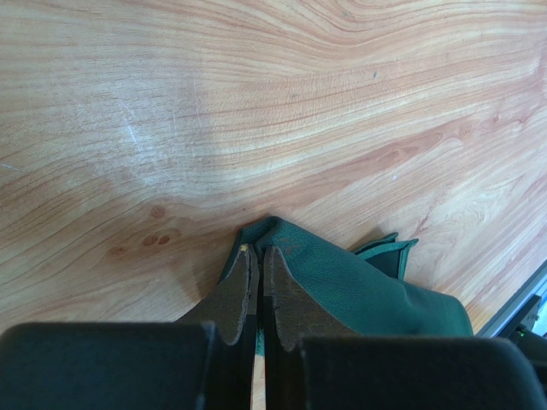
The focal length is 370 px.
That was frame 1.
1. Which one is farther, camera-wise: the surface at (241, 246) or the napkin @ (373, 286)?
the napkin @ (373, 286)
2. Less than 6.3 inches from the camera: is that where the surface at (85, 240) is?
yes
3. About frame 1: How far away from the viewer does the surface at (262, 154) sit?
6 inches
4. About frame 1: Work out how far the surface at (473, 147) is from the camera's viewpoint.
11 inches
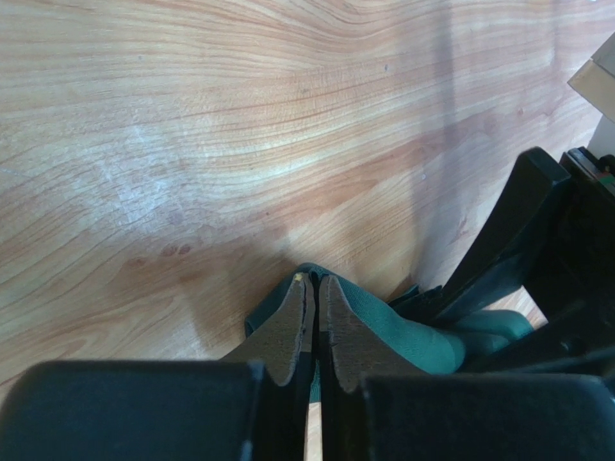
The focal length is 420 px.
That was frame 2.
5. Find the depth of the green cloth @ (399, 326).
7 inches
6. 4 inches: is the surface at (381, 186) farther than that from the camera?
yes
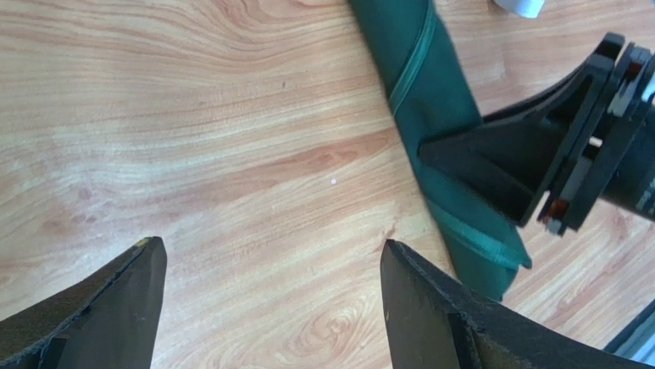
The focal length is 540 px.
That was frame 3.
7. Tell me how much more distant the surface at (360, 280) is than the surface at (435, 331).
9 inches
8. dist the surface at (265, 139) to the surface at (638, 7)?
21 inches
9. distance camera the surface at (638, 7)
25 inches
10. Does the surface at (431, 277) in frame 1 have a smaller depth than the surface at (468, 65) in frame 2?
no
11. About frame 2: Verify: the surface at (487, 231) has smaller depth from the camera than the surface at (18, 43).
no
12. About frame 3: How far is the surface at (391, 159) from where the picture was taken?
14 inches
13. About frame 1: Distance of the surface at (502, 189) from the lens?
14 inches
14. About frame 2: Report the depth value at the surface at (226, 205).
6 inches
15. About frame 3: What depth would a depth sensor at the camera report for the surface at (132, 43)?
9 inches
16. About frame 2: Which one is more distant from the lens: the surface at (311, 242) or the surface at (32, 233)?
the surface at (311, 242)
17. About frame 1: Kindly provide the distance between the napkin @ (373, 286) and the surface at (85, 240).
6 inches
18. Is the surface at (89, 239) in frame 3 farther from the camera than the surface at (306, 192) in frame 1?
yes
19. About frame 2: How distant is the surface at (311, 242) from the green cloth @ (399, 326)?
2 inches
